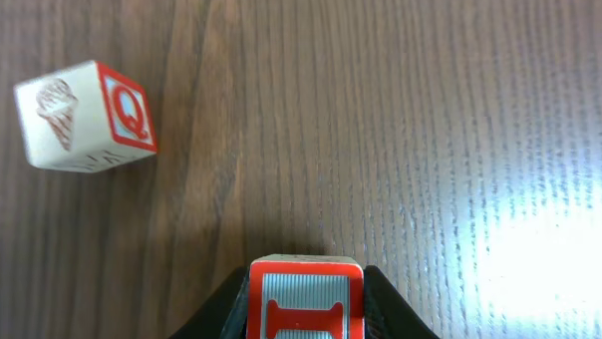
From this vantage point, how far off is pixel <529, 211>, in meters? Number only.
0.119
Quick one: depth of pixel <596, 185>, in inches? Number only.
4.6
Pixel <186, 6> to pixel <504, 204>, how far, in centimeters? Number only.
15.2
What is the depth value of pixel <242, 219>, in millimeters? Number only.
129
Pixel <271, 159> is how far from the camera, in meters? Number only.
0.129
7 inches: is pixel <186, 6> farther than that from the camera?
No.
